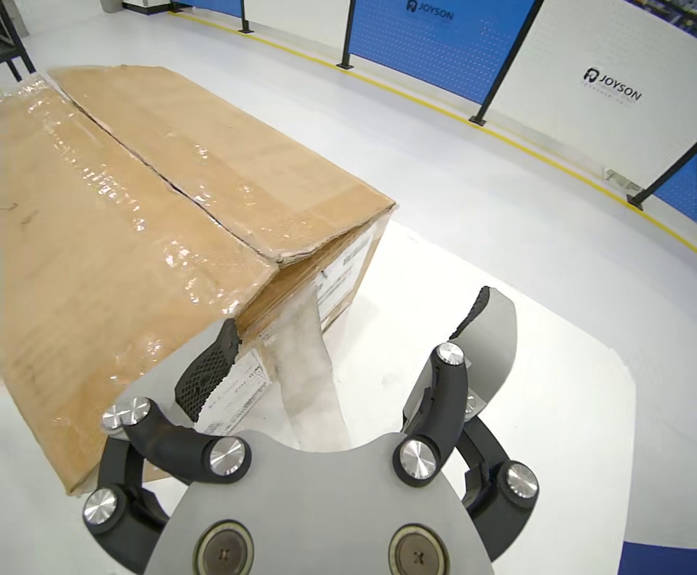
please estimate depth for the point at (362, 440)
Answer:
The camera is 256 mm from the point at (362, 440).
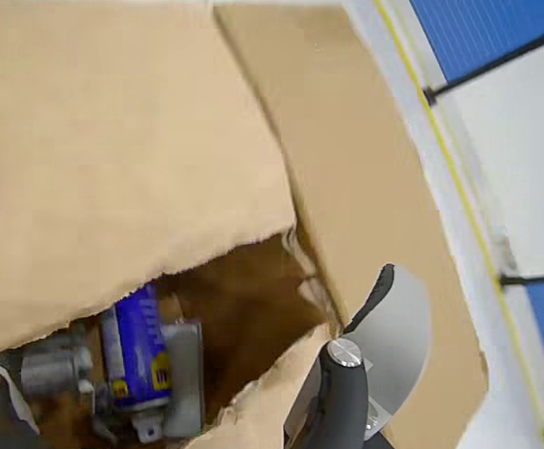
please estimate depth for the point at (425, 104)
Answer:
The camera is 2544 mm from the point at (425, 104).
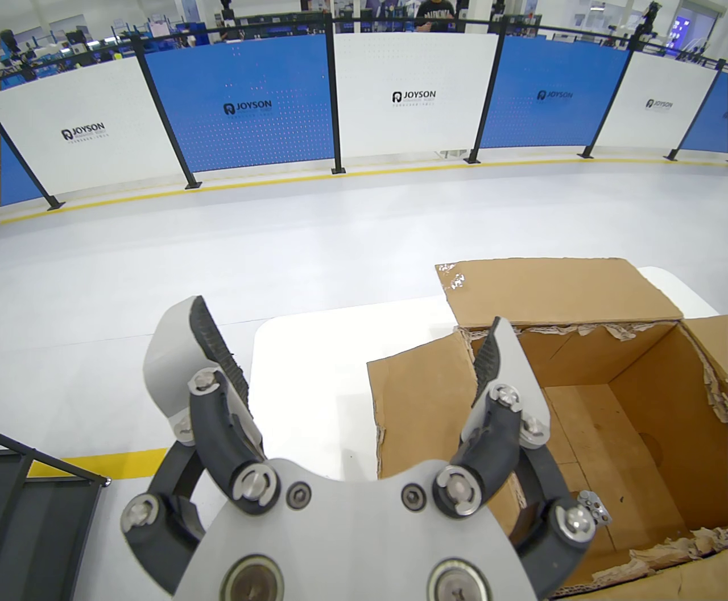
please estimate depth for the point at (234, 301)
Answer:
The camera is 1543 mm from the point at (234, 301).
